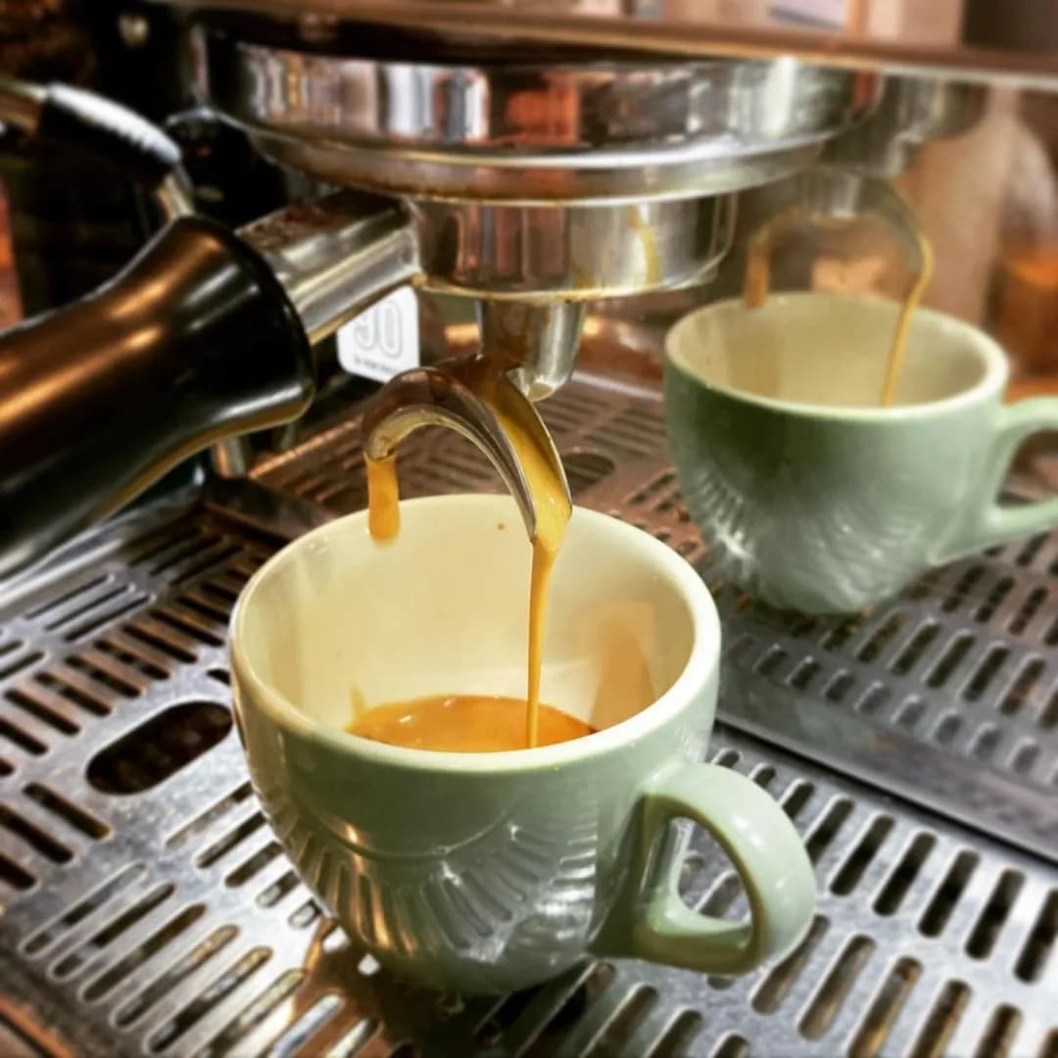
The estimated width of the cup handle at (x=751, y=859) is 1in.
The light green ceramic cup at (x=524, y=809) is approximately 3in in width.
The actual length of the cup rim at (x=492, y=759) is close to 3in.
